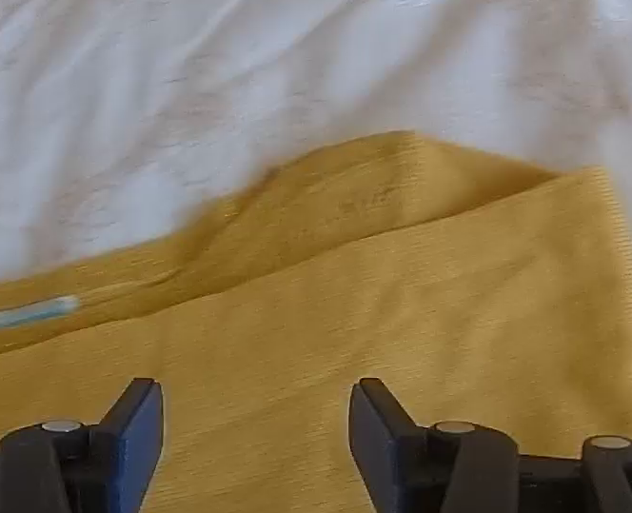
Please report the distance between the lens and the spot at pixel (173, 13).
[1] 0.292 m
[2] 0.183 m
[1] 0.292 m

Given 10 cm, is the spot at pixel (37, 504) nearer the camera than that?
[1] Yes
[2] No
[1] Yes

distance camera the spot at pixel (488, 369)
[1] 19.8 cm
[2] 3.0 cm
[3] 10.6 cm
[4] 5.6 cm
[1] 19.8 cm

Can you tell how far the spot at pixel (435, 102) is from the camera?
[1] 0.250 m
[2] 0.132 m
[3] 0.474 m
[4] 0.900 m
[1] 0.250 m

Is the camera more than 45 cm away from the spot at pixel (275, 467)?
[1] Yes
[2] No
[2] No

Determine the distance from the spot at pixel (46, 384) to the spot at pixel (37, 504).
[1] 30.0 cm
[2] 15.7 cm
[2] 15.7 cm

